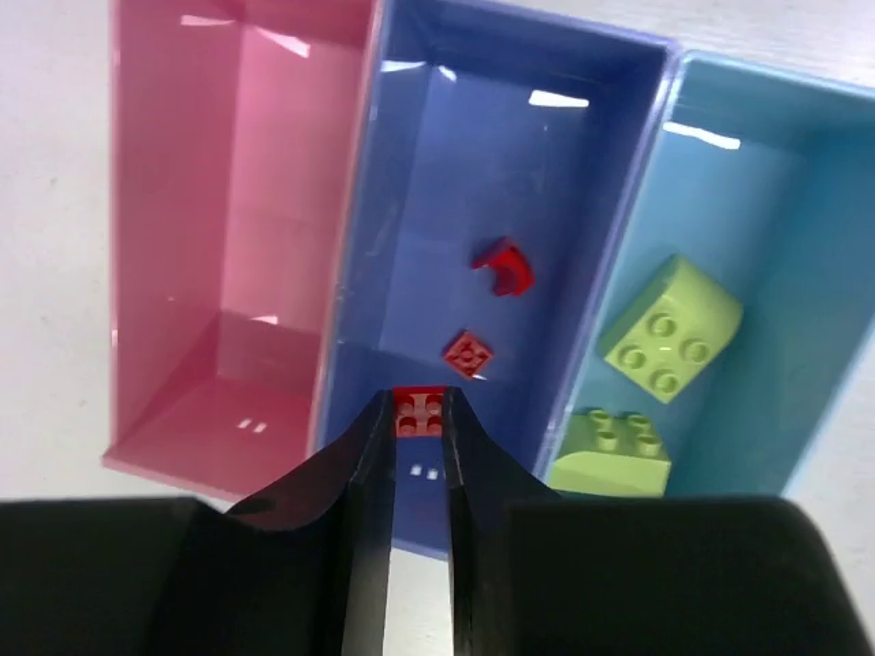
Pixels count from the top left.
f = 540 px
Compared with the small red lego at (x=466, y=354), the jaws are further to the left in the image.
The sideways direction that takes the gripper toward the joined pink bin at (x=241, y=94) is left.
Since the joined pink bin at (x=241, y=94) won't move, the yellow-green brick at (x=685, y=317) must go to the left in the image to meet it.
In image terms, the vertical direction the joined pink bin at (x=241, y=94) must move to reach the yellow-green brick at (x=685, y=317) is down.
In image terms, the vertical direction the small red lego at (x=466, y=354) must move to reach the joined pink bin at (x=241, y=94) is up.
